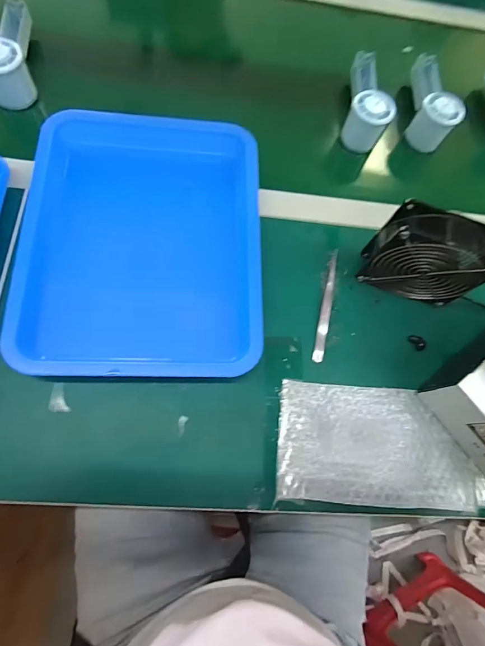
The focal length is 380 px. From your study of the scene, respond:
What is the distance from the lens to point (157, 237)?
1.563ft

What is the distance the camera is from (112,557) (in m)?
0.484

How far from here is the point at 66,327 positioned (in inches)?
16.65

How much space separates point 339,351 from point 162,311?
0.739ft

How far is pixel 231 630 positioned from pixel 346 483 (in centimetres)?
17.1

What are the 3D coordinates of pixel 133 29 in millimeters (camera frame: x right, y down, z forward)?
(-273, -736, 940)

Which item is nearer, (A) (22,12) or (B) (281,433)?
(B) (281,433)

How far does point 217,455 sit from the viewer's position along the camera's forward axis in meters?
0.395

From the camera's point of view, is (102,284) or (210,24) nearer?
(102,284)

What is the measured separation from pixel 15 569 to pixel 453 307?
953mm

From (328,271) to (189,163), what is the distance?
8.76 inches

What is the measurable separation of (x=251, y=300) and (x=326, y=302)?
0.099 metres

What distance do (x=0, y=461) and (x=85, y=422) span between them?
0.084 metres

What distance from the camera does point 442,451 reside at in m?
0.418

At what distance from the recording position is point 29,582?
78.9cm

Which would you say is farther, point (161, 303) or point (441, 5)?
point (441, 5)

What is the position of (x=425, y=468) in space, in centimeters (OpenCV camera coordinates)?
(20.1, 15.9, 41.1)

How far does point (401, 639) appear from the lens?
100.3cm

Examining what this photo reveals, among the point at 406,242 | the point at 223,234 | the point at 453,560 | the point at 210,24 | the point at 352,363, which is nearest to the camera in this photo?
the point at 406,242

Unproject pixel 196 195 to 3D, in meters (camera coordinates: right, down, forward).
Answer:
(-0.058, -0.164, 0.481)

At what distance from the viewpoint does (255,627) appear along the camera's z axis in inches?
13.82

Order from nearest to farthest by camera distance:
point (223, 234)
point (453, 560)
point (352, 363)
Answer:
point (352, 363) < point (223, 234) < point (453, 560)

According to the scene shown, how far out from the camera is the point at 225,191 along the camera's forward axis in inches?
18.95
